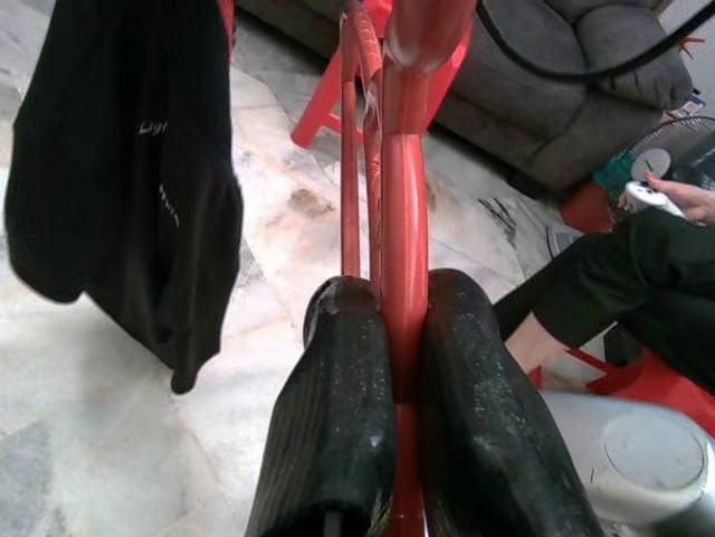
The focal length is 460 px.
What's the camera depth reading for the spot at pixel (419, 78), in cm? Leave out the unit.
7.2
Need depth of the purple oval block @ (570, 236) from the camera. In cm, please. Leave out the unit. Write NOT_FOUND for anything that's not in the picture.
NOT_FOUND
Find a seated person. Give the pixel, then the depth in cm. Write NOT_FOUND for anything that's not in the picture.
(625, 257), 74.2 cm
Judging from the image, how far is the spot at pixel (564, 329) from the spot at pixel (57, 394), in cm? Leave out the unit.
85.2
